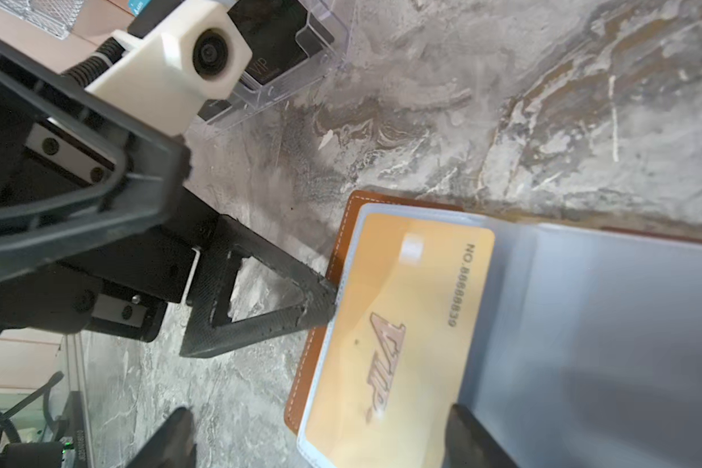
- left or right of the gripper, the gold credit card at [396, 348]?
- Right
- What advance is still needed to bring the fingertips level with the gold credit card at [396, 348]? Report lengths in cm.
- 3.6cm
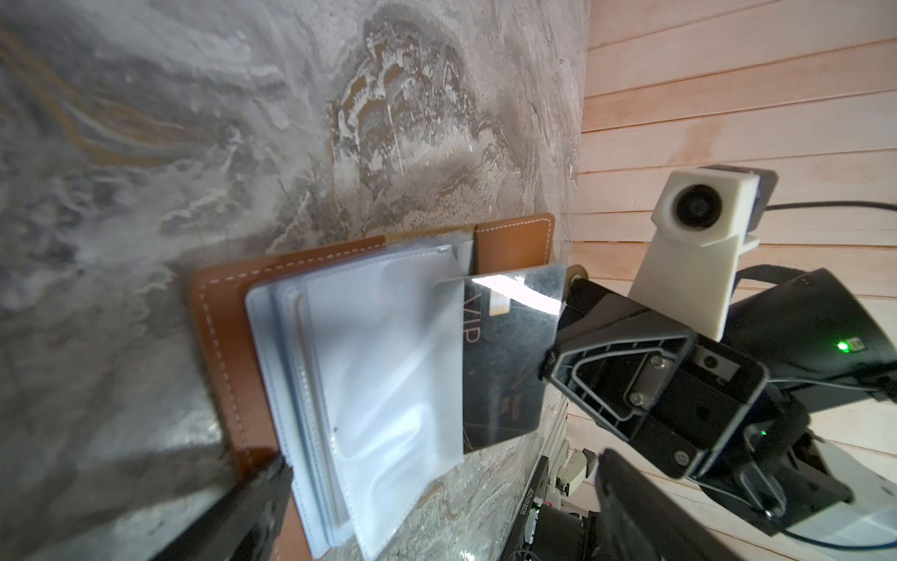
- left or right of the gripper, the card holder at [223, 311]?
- Left
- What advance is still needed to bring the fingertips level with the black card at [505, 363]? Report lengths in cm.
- 4.7cm
